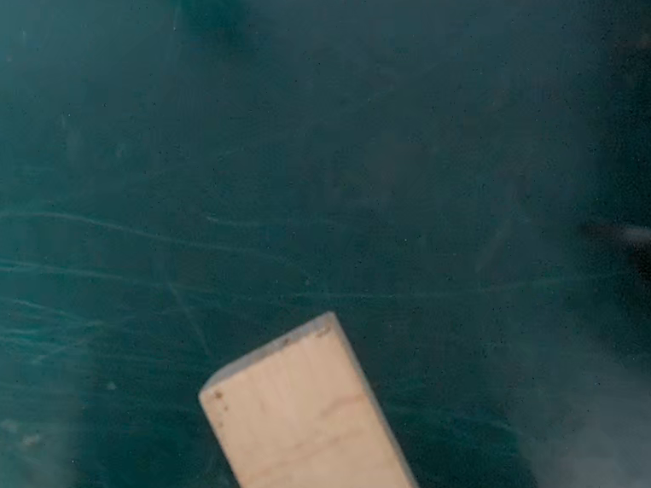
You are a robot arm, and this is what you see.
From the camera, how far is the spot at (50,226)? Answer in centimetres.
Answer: Approximately 10.5 cm.
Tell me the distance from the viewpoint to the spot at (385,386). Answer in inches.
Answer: It's 4.2 in away.
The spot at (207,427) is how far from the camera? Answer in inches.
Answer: 4.2 in, roughly.
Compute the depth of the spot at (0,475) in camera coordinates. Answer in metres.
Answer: Estimated at 0.106 m.
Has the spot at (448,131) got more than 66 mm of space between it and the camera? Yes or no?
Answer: Yes.
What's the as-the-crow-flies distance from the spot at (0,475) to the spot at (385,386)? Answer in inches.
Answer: About 3.0 in.
